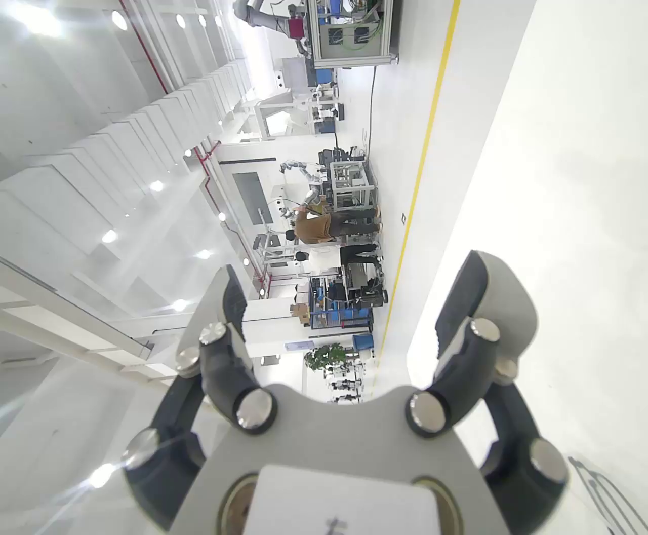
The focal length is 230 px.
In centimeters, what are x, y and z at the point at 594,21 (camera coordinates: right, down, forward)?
(19.2, -17.6, 17.0)

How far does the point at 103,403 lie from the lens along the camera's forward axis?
12.653ft

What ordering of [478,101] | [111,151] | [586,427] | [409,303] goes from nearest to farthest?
[586,427] < [478,101] < [409,303] < [111,151]

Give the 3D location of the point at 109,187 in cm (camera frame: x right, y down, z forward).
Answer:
(-350.9, -94.3, 338.4)

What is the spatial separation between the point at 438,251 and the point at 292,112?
567.9cm

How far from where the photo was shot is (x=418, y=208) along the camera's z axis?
2.346 metres

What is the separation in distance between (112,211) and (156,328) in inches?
111.72

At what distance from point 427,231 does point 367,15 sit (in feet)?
7.379

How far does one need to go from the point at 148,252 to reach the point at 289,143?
162.96 inches

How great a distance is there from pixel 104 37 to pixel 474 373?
20.975ft

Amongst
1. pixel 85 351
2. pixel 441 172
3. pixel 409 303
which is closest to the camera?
pixel 441 172

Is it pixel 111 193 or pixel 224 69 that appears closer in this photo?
pixel 111 193

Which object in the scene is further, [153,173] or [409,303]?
[153,173]

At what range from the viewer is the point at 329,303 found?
17.439 ft

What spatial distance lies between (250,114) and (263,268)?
4.525 m

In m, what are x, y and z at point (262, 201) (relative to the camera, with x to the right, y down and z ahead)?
(-2.488, -1.500, 6.926)

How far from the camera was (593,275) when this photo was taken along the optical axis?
0.638 feet

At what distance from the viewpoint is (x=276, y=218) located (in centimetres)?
703.7

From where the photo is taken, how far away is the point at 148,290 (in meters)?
4.828

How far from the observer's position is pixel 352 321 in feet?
17.981

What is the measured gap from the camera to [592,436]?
0.673ft

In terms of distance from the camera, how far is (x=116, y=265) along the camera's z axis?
4071mm

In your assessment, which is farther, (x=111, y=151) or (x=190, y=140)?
(x=190, y=140)
